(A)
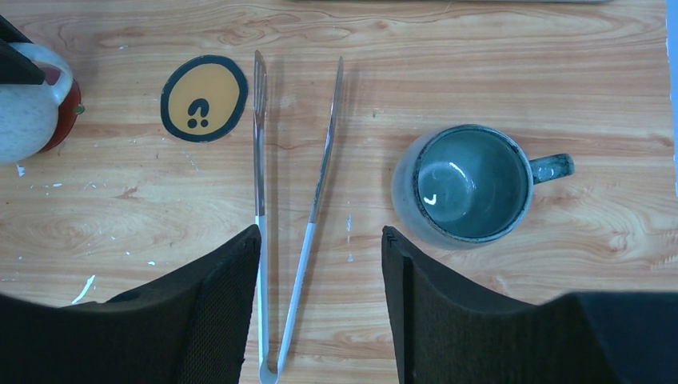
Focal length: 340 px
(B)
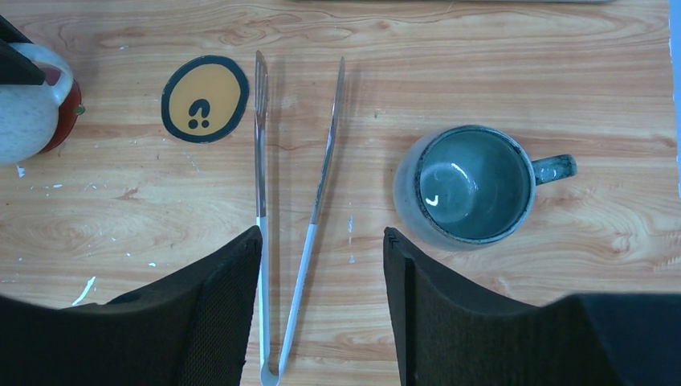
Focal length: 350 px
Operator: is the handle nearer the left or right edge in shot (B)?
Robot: Right.
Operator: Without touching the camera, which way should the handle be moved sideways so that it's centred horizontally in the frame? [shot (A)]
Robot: Left.
